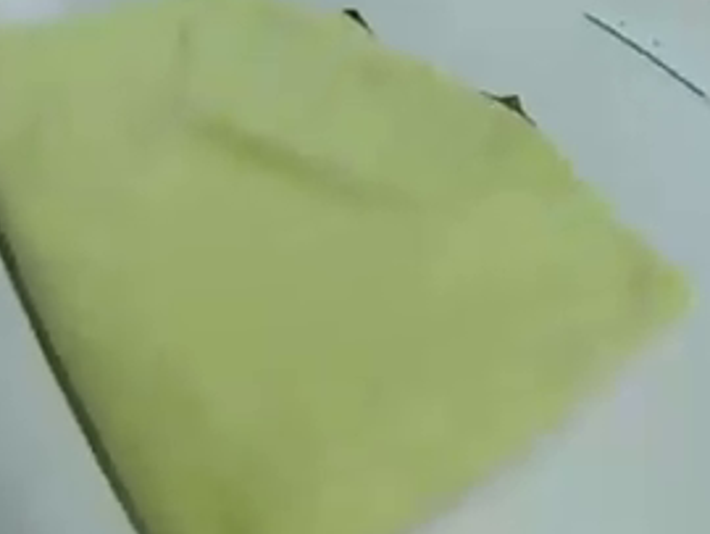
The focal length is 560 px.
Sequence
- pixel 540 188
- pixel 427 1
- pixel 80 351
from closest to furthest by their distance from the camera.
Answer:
pixel 80 351 < pixel 540 188 < pixel 427 1

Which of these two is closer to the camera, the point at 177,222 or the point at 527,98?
the point at 177,222

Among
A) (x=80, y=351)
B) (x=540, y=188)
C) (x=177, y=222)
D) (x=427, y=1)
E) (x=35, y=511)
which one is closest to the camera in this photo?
(x=35, y=511)

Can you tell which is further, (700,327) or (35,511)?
(700,327)

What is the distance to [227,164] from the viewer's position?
21.0 centimetres

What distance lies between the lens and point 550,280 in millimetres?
182

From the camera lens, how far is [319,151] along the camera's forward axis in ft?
0.718

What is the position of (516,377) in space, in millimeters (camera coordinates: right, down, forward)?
(48, 30, 157)

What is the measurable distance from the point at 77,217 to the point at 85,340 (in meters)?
0.057

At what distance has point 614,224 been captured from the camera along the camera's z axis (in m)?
0.213

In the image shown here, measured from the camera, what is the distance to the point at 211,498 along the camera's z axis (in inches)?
4.88

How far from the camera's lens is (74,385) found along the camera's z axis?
14.2 centimetres

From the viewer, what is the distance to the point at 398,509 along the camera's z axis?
0.130 meters

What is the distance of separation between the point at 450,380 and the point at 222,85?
0.176 meters

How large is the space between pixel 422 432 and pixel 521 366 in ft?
0.127

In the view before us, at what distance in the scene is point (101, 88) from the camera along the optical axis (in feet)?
0.818

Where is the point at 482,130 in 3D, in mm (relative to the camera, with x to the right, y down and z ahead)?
(57, -61, 238)

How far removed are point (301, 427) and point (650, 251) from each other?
0.543 ft

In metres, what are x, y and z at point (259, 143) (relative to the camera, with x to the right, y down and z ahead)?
(-0.036, -0.051, 0.220)

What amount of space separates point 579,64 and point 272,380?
0.313 metres

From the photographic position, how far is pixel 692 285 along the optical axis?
20.8 cm

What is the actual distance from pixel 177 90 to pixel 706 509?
269 millimetres

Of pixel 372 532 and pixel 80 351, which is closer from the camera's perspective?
pixel 372 532
